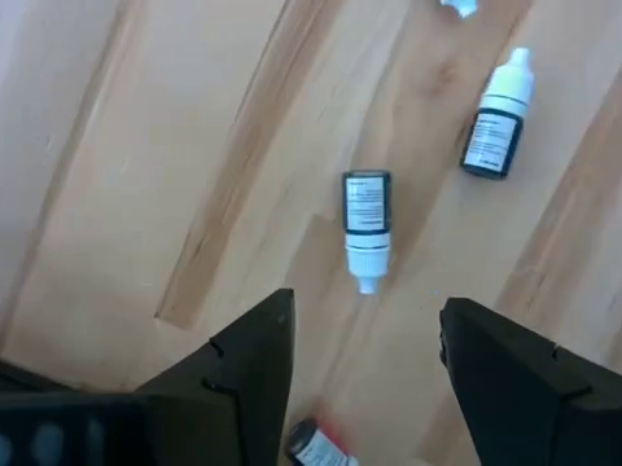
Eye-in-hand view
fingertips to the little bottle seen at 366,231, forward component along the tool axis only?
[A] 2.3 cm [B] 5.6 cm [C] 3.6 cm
[B] 5.6 cm

